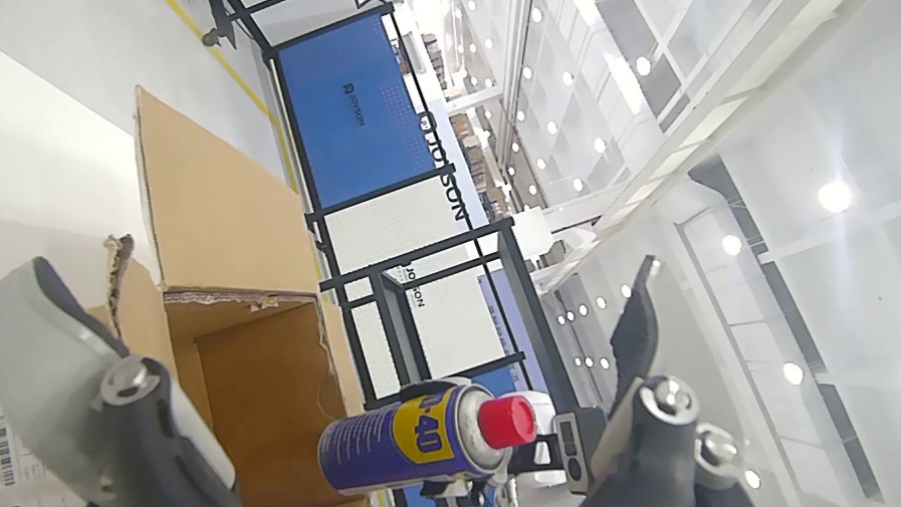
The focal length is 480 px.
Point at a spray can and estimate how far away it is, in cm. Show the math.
Position in the image: (453, 430)
Endpoints: (421, 394), (431, 478)
Size in the image = sqrt((431 - 421)**2 + (478 - 394)**2) = 85 px
True size ~ 5.9 cm
Distance from the camera = focal length * true size / size in the image = 480 * 5.9 / 85 = 33.3 cm
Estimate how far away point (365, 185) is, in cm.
357.9
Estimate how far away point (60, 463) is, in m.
0.080
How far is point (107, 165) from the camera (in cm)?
50.0
